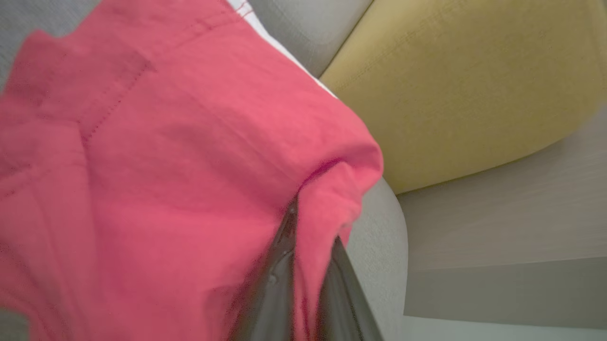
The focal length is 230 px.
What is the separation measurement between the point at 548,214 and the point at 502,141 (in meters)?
0.13

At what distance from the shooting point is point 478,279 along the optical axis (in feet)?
1.23

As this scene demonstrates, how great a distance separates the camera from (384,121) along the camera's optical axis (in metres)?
0.40

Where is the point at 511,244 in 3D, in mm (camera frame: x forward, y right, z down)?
(351, 321, 85)

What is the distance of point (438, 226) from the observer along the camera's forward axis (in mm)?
460

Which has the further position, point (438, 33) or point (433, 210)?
point (433, 210)

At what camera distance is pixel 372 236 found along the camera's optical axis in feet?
1.14

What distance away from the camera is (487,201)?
42.1 cm

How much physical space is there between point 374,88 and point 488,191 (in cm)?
29.1

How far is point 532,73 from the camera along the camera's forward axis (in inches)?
11.37

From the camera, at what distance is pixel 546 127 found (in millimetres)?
327

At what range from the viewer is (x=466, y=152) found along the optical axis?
389 mm

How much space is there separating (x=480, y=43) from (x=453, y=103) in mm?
80

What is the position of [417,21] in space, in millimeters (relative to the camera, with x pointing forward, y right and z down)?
(324, 160, -239)

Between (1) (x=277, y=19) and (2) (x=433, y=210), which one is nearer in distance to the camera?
(1) (x=277, y=19)

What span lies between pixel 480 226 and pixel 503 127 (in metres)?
0.17

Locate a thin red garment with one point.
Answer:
(165,142)

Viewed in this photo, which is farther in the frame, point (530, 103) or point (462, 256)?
point (462, 256)
